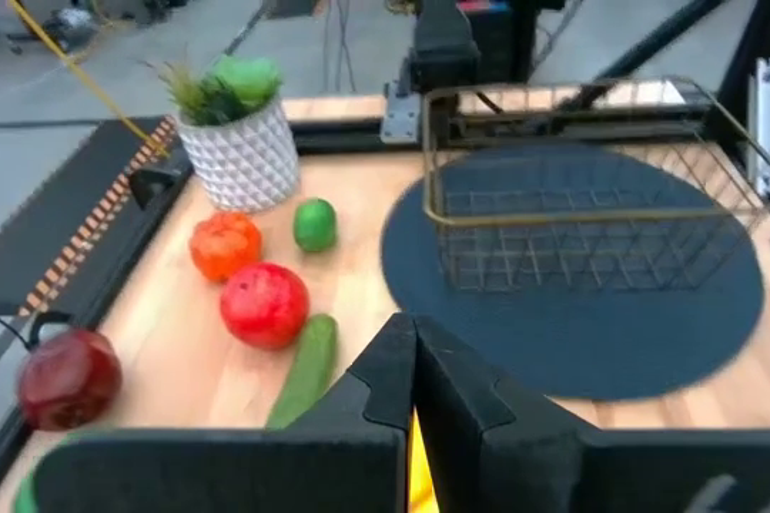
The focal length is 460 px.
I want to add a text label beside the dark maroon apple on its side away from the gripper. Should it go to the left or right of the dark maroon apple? left
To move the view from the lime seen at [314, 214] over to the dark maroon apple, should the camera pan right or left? left
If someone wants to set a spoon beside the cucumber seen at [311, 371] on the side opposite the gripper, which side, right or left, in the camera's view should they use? left
